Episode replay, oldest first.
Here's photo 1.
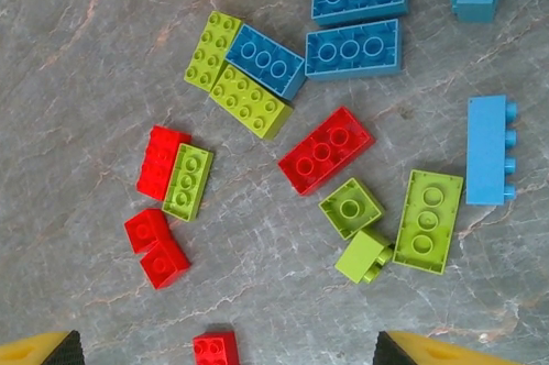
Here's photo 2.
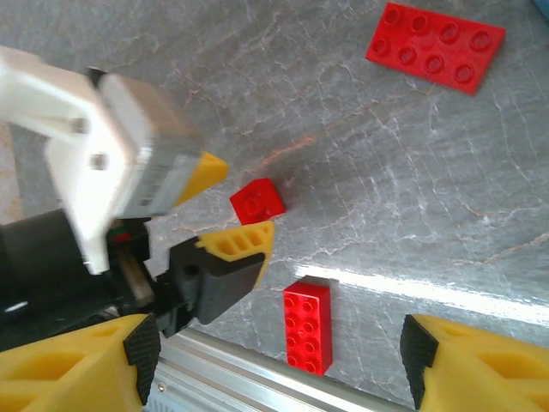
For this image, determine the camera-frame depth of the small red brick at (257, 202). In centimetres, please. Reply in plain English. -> The small red brick at (257, 202) sits 25.8 cm from the camera.
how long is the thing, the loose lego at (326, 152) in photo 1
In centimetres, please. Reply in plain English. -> Judging from the image, the loose lego at (326, 152) in photo 1 is about 6.5 cm long.
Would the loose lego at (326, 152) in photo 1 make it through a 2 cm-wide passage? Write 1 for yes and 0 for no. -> 0
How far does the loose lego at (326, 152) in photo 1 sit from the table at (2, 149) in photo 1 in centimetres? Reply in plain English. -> Taking depth into account, the table at (2, 149) in photo 1 and the loose lego at (326, 152) in photo 1 are 42.6 cm apart.
